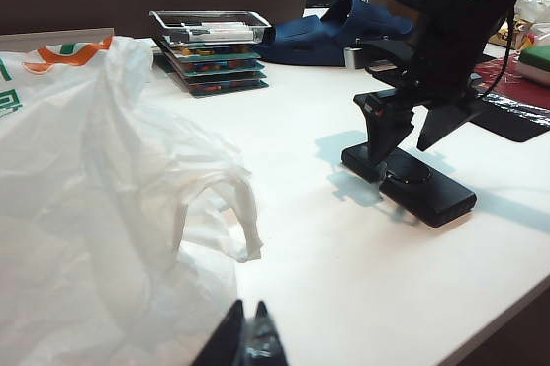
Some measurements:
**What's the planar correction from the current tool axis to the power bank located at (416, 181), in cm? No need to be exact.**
right: 14 and down: 19

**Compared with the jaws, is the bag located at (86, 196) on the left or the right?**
left

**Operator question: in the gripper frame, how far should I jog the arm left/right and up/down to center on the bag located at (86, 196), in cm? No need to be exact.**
left: 11 and down: 7

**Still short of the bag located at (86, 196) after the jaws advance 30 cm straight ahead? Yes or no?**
No.

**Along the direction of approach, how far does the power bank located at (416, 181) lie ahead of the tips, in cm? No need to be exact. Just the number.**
33

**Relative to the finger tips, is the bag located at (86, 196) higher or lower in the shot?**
Higher.

